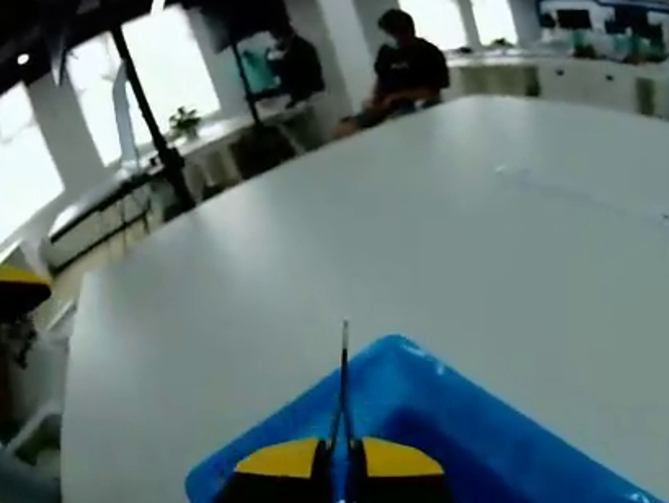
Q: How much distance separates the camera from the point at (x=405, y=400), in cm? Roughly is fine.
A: It's roughly 17 cm from the lens.
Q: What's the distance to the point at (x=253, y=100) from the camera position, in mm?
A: 1698 mm or so.
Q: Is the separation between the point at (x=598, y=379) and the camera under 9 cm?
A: Nope
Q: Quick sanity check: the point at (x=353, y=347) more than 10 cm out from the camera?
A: Yep
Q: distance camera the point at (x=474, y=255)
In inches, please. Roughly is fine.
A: It's 11 in away.
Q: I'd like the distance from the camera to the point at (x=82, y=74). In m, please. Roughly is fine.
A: About 2.79 m from the camera.
